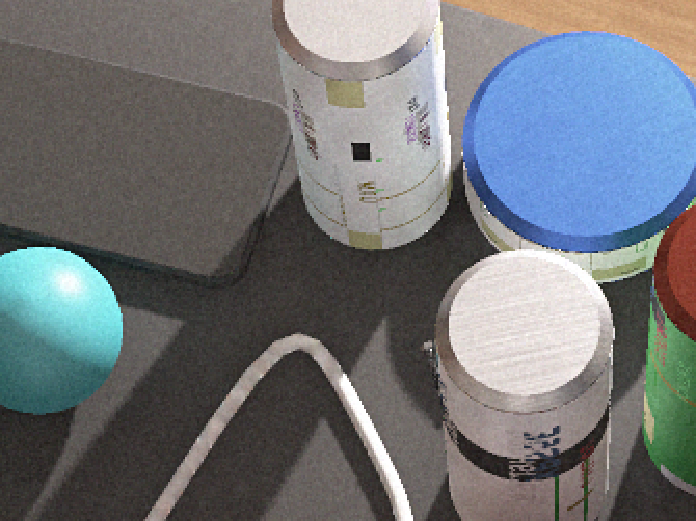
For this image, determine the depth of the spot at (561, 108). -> About 1.038m
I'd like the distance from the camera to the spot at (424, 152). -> About 1.003m
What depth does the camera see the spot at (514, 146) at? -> About 1.033m
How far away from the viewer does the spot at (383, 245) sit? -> About 1.051m
